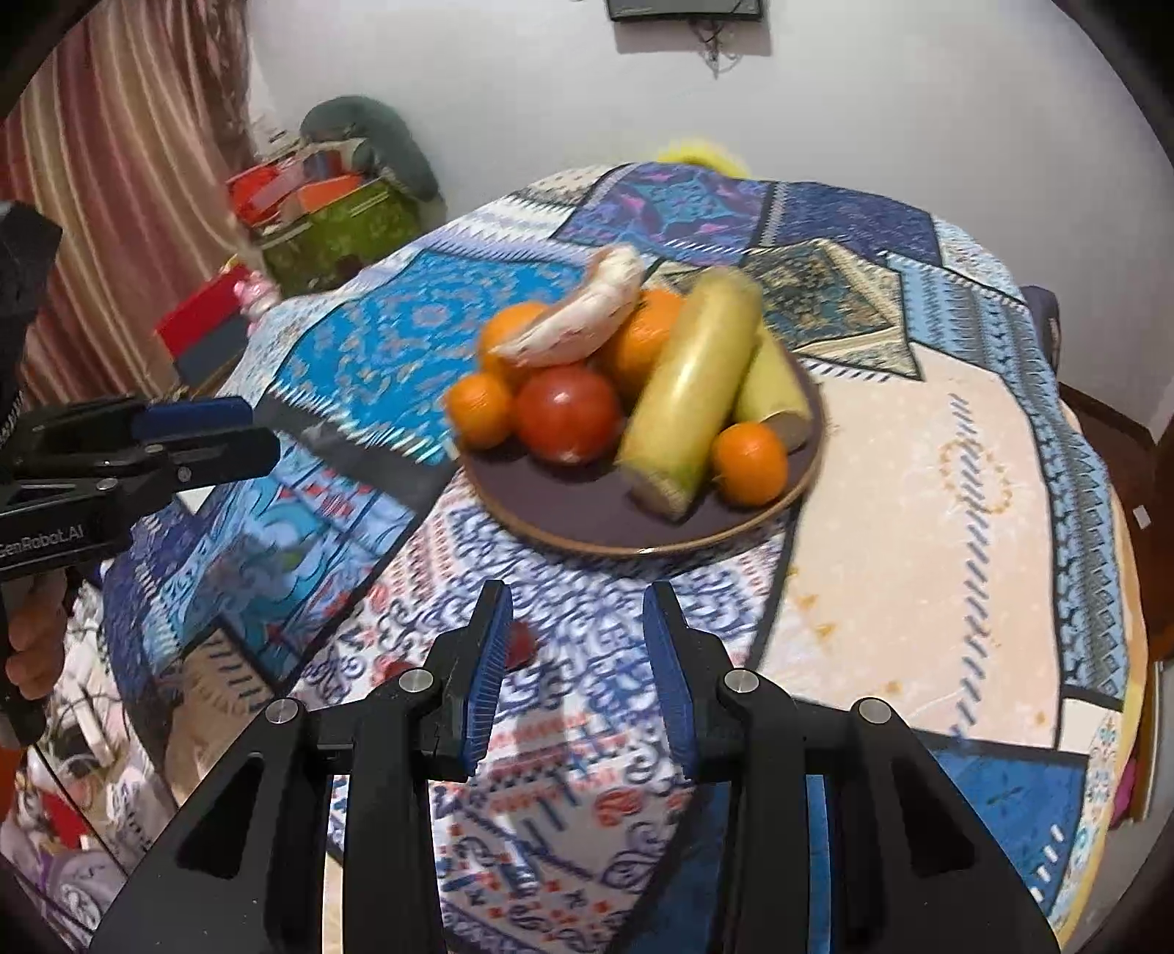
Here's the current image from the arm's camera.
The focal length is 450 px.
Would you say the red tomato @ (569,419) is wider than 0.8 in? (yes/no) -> Yes
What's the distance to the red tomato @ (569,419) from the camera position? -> 7.7 in
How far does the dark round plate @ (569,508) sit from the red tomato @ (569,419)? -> 1.6 in
